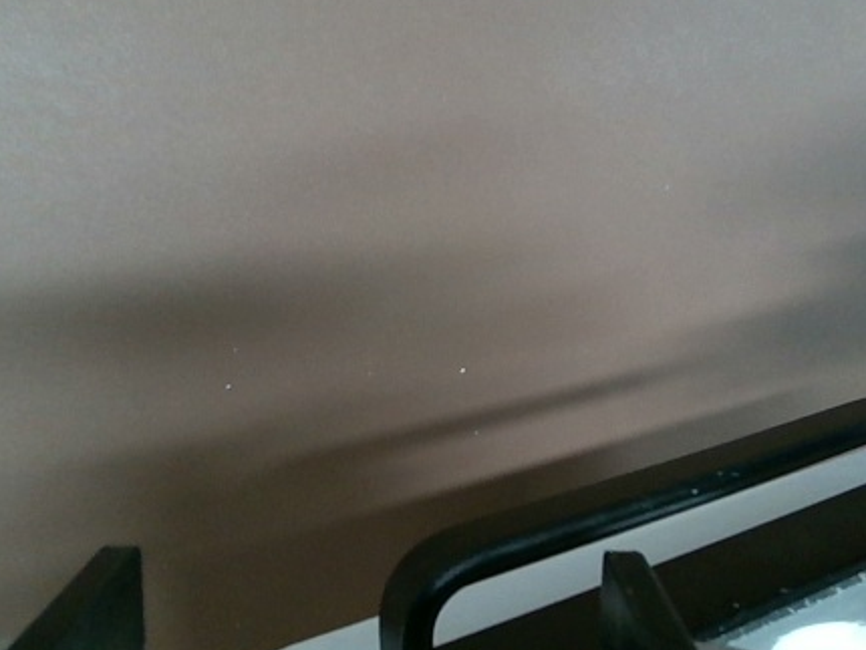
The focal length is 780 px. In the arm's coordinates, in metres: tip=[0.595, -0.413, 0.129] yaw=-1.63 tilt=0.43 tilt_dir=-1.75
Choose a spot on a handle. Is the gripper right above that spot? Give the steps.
Handle: pixel (468, 554)
Where the gripper would land: (240, 396)
Gap right in the image ~ 0.025 m
Gap up in the image ~ -0.006 m
Image right, in the arm's axes = (cos(yaw), sin(yaw)) = (cos(-1.63), sin(-1.63)) = (-0.059, -0.998)
Image up, in the arm's axes = (-sin(yaw), cos(yaw)) = (0.998, -0.059)
Move = gap right * image right + gap up * image up = 0.025 * (-0.059, -0.998) + (-0.006) * (0.998, -0.059) = (-0.007, -0.025) m
Goal = tip + move = (0.595, -0.413) + (-0.007, -0.025) = (0.588, -0.438) m
Distance to move = sqrt((-0.007)**2 + (-0.025)**2) = 0.026 m
Lined up (within 0.02 m)? 0.026 >= 0.02, so no
